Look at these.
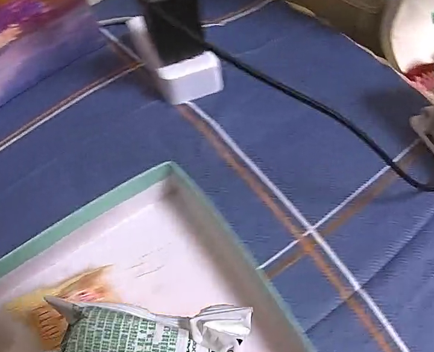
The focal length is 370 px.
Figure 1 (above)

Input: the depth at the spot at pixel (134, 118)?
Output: Approx. 30.3 cm
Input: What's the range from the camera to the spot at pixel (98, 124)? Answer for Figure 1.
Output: Approx. 30.4 cm
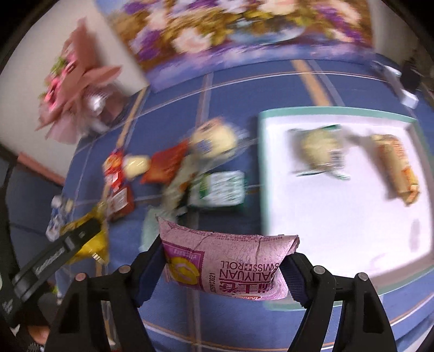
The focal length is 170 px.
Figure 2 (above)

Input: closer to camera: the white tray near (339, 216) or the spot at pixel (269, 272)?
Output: The spot at pixel (269, 272)
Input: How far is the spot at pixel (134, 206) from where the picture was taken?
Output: Approx. 25.2 cm
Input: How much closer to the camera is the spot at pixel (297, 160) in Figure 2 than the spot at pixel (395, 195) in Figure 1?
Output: 5.9 cm
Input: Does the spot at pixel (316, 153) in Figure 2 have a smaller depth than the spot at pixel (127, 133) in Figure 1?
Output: Yes
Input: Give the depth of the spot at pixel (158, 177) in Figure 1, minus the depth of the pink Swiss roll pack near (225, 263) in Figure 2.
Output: 14.9 cm
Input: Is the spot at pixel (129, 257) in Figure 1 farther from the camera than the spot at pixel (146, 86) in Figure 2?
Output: No
